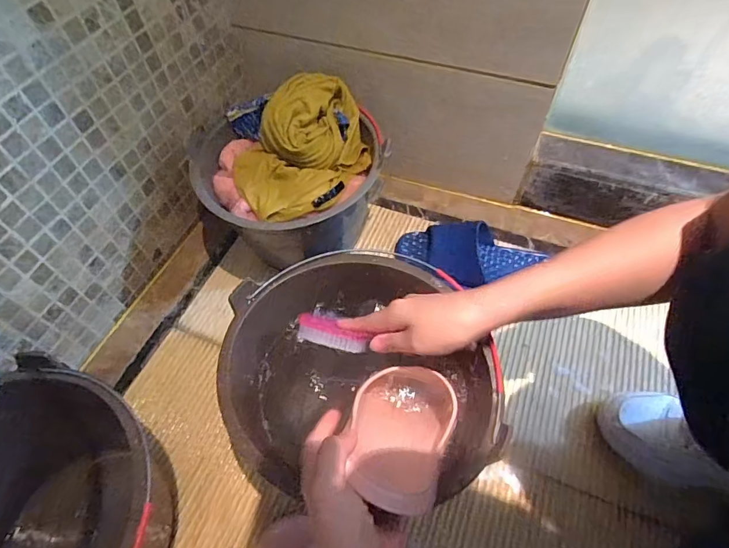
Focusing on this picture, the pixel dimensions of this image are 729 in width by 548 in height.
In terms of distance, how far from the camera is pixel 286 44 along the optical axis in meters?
0.729

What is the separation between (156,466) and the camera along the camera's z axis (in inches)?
21.58

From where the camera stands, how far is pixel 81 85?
20.41 inches

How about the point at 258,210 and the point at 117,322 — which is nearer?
the point at 258,210

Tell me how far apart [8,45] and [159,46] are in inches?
8.15

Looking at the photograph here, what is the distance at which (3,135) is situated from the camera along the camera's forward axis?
1.498 ft

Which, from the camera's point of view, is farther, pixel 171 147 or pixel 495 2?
pixel 171 147

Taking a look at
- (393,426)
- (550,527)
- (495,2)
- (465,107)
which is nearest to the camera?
(393,426)

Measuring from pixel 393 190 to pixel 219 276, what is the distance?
0.378 meters

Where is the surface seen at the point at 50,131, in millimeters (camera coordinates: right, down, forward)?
(-367, -167, 501)

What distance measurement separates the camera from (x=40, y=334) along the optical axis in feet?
1.876

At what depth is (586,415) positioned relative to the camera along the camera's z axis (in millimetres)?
582

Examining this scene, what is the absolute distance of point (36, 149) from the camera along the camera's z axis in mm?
493

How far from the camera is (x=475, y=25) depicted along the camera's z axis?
59.2 cm

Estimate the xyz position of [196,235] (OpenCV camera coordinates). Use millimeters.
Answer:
(-310, -72, 791)

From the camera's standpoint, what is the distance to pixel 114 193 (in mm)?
615

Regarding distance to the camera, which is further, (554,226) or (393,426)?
(554,226)

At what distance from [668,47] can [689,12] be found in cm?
4.4

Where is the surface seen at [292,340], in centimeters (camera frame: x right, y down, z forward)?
(-9.0, 8.3, 53.4)

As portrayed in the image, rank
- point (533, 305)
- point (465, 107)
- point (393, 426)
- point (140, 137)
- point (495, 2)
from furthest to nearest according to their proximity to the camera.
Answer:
1. point (465, 107)
2. point (140, 137)
3. point (495, 2)
4. point (393, 426)
5. point (533, 305)

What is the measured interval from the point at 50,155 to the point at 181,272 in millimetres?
293

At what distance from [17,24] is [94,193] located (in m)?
0.205

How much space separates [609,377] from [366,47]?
61.5cm
